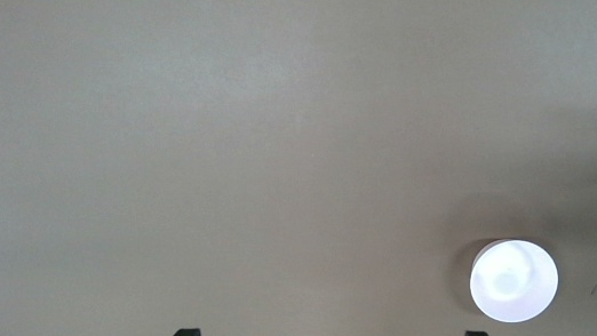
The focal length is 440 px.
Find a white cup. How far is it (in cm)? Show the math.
Location: (514, 280)
Opposite edges: (469, 281), (558, 281)
Size in the image = 558 - 469 = 89 px
Actual size ≈ 12.5 cm
Depth = focal length × actual size / size in the image = 440 × 12.5 / 89 = 61.8 cm
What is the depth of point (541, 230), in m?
0.632
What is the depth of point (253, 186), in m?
0.637
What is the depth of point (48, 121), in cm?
63.2
